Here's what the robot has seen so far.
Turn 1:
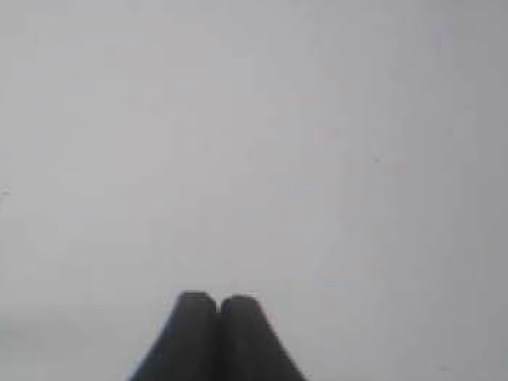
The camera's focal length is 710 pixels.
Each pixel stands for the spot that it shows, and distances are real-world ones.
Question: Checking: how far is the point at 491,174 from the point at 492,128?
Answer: 5.1cm.

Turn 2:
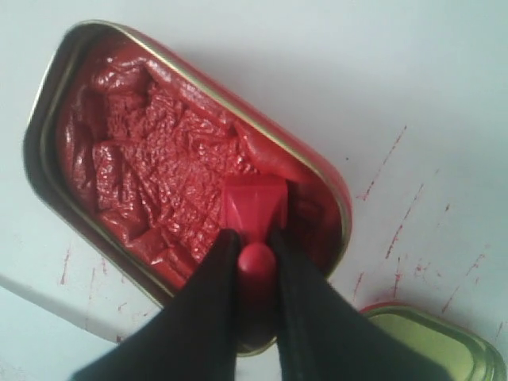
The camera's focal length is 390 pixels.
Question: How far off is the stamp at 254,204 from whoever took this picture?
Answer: 11.3cm.

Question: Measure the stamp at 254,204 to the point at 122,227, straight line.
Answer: 6.2cm.

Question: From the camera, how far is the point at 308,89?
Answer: 17.9cm.

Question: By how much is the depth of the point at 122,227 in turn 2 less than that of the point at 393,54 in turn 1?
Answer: 40.0cm.

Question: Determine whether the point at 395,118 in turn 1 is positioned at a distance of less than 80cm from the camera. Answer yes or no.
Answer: Yes.

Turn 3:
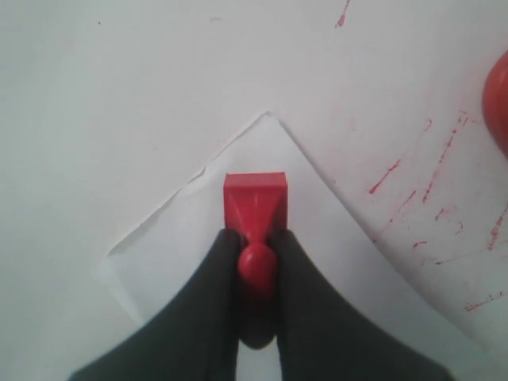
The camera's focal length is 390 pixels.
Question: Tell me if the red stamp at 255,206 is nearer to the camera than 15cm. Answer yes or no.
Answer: Yes.

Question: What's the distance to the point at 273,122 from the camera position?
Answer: 17.4cm.

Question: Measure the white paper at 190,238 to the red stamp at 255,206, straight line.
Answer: 7.4cm.

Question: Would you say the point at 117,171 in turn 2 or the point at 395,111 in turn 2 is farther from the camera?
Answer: The point at 395,111 in turn 2.

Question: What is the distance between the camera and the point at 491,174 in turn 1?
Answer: 42.8cm.

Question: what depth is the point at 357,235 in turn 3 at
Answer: 17.7cm.

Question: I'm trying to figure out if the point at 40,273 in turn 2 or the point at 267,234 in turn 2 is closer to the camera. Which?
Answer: The point at 267,234 in turn 2.

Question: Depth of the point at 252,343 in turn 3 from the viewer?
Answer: 10.8cm.

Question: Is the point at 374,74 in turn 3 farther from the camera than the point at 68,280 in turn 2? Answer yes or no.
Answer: No.

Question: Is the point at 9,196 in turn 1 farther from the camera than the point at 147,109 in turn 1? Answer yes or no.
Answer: No.

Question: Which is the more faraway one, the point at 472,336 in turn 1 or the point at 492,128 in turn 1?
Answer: The point at 492,128 in turn 1.

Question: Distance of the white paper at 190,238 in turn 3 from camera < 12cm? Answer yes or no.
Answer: No.

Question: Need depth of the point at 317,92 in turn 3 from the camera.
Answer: 17.2cm.

